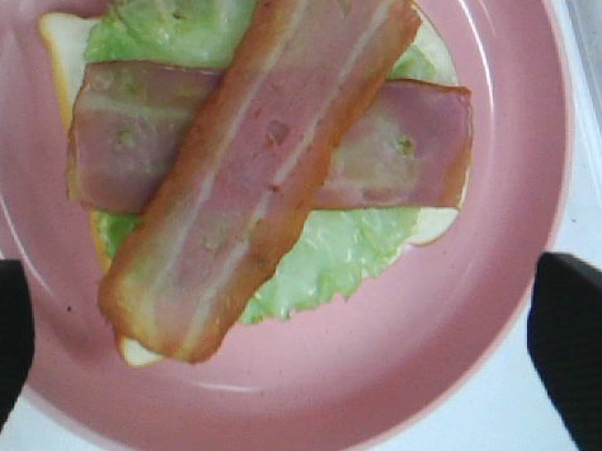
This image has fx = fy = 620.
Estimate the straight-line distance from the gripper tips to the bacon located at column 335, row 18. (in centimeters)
9 centimeters
